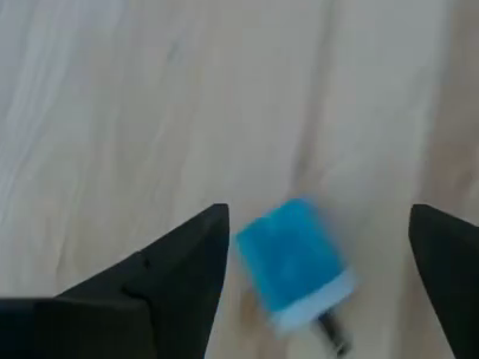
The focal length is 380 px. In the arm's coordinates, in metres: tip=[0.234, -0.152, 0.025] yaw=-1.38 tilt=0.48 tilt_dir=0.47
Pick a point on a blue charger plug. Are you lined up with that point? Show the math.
Blue charger plug: at (292, 261)
Where the gripper would land: (321, 215)
Offset right in the image: about -0.009 m
Offset up in the image: about -0.013 m
Image right, in the arm's axes = (cos(yaw), sin(yaw)) = (cos(-1.38), sin(-1.38)) = (0.190, -0.982)
Image up, in the arm's axes = (-sin(yaw), cos(yaw)) = (0.982, 0.190)
Move = offset right * image right + offset up * image up = -0.009 * (0.190, -0.982) + (-0.013) * (0.982, 0.190) = (-0.014, 0.006) m
New position = tip + move = (0.234, -0.152) + (-0.014, 0.006) = (0.220, -0.146) m
Length of the move = sqrt((-0.014)^2 + 0.006^2) = 0.015 m
Lined up (within 0.02 m)? 0.015 < 0.02, so yes
